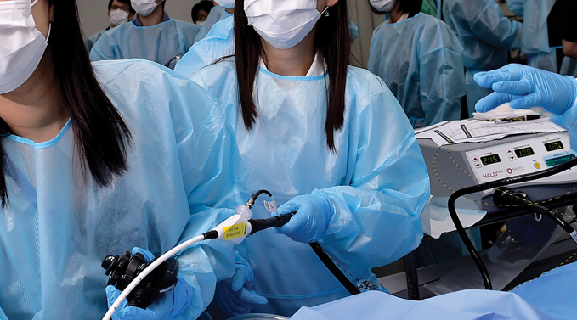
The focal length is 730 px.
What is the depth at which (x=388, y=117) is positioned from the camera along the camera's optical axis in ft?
5.85

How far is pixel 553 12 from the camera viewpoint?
421cm

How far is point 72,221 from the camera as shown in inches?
47.8

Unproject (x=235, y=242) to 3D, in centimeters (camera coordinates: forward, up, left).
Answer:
(146, -16, 11)

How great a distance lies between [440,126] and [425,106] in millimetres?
1613

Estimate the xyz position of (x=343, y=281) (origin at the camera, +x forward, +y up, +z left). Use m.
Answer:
(1.67, -0.27, -0.12)

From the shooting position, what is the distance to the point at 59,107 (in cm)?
126

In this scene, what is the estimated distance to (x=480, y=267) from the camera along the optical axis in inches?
78.6

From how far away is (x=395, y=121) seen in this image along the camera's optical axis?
5.87 ft

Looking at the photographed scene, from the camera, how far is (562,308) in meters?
1.26

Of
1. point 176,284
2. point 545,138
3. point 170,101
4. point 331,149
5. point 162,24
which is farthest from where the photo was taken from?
point 162,24

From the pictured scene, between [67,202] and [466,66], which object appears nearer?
[67,202]

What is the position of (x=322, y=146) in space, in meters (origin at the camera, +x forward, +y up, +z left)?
(1.80, 0.03, -0.08)

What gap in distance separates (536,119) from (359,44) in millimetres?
5425

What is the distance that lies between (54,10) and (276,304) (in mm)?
890

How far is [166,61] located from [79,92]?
145 inches

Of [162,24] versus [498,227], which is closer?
[498,227]

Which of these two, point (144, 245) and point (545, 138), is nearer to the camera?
point (144, 245)

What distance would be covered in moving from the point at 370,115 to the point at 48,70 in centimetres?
80

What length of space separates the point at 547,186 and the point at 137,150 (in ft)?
4.72

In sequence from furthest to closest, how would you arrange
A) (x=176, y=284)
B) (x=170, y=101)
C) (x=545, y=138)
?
(x=545, y=138), (x=170, y=101), (x=176, y=284)

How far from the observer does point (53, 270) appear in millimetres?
1179

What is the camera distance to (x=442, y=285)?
232 centimetres
